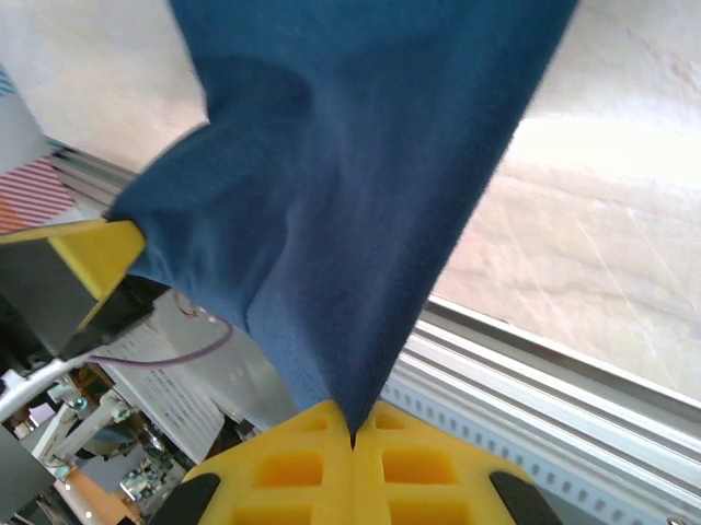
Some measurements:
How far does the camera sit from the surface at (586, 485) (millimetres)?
About 288 millimetres from the camera.
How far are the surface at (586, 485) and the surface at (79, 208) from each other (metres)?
Around 0.738 metres, point to point.
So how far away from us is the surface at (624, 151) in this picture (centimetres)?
Estimated at 15.5 centimetres.
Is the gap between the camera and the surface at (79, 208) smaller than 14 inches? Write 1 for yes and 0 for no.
0
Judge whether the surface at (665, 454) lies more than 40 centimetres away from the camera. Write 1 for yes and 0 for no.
0
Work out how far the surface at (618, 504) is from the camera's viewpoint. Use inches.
Approximately 11.0 inches.
